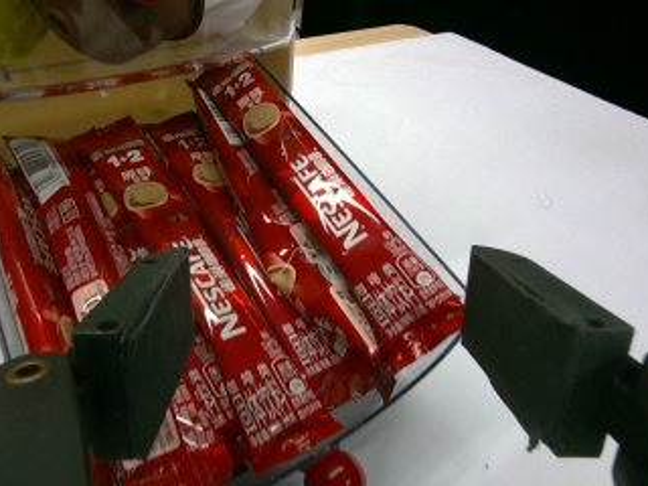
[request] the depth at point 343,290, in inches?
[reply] 5.5
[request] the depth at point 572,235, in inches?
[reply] 10.5
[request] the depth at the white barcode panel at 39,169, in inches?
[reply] 5.9
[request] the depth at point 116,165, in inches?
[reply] 6.3
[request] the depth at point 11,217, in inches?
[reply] 5.0
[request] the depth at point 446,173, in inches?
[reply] 11.9
